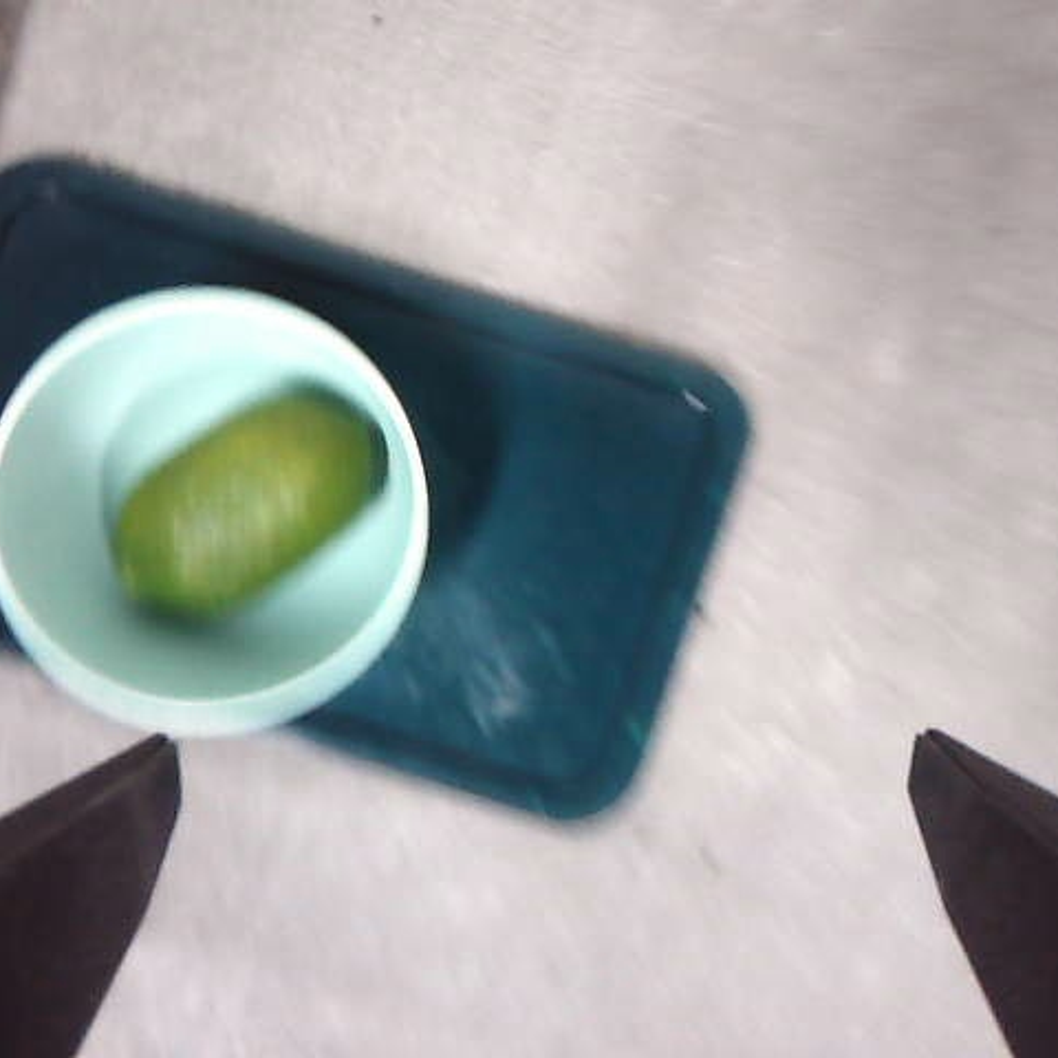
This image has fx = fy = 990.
I need the width of the avocado. In cm, please. Digits only.
4.5
Longest side of the avocado — how long (cm)? Digits only.
8.7
How much distance separates the camera from the avocado (cm)? Digits only.
28.2
What distance separates the bowl from the camera (cm)? Digits only.
27.4
